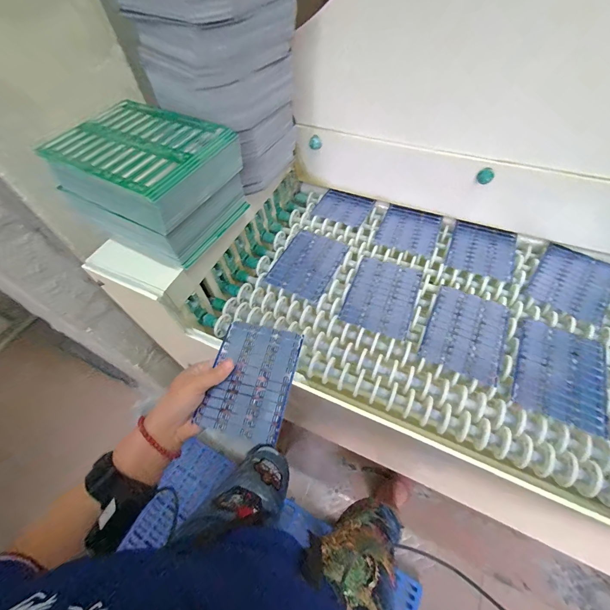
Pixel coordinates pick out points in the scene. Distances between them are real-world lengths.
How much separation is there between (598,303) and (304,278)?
1.545 feet

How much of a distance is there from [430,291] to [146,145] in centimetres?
47.9

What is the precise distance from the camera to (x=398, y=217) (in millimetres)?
617

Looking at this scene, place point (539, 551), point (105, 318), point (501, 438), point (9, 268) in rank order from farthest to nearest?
point (539, 551) → point (105, 318) → point (9, 268) → point (501, 438)

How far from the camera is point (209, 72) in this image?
0.388 metres

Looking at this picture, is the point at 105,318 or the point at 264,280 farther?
the point at 105,318

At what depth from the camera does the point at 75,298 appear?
2.482ft

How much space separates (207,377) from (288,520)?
3.197 feet

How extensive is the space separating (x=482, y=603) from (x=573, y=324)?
1.141 meters

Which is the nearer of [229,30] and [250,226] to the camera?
[229,30]

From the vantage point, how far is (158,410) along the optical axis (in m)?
0.363

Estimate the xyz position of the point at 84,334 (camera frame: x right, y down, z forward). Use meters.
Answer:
(-0.642, 0.085, 0.893)

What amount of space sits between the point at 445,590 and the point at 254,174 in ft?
4.859

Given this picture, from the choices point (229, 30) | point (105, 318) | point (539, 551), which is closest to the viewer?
point (229, 30)

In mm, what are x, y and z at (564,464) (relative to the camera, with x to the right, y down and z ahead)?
(318, 196, 376)

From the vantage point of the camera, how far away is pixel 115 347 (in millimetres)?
952

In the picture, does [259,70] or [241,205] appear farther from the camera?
[241,205]

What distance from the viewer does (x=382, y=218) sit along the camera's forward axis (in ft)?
2.086

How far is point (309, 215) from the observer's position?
0.648 meters

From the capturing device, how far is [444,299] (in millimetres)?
498

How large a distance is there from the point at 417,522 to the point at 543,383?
1.030 m

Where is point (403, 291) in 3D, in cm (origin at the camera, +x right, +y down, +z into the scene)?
(16.4, -2.2, 51.2)

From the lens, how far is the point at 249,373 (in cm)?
40.1
